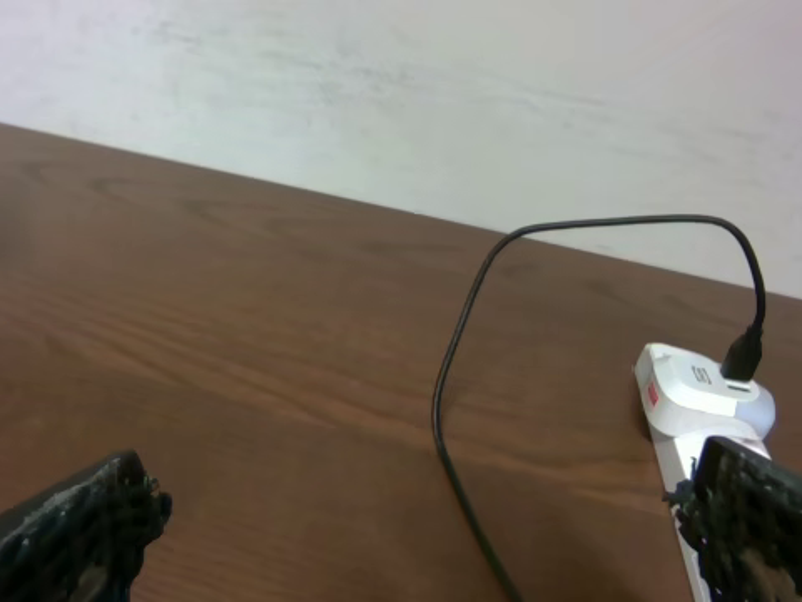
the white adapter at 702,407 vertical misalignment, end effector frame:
11.9 centimeters down.
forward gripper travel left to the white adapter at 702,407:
19.2 centimeters.
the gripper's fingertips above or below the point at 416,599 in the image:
Above.
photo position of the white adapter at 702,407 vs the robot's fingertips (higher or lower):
Higher.
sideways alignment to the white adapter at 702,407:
17.2 centimeters right.
